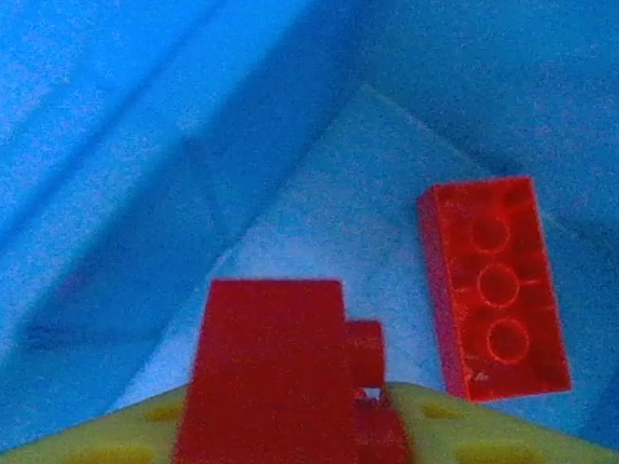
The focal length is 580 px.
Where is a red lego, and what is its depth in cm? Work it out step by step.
Location: (483, 241)
Edge pixels: (475, 182), (510, 396)
Span in pixels = sqrt((510 - 475)^2 + (396 - 182)^2) = 217 px
True span: about 6.4 cm
Distance from the camera = focal length * true span / span in pixels = 580 * 6.4 / 217 = 17.1 cm
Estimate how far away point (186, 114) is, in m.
0.086
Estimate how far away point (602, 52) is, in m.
0.124
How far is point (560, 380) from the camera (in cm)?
16.6
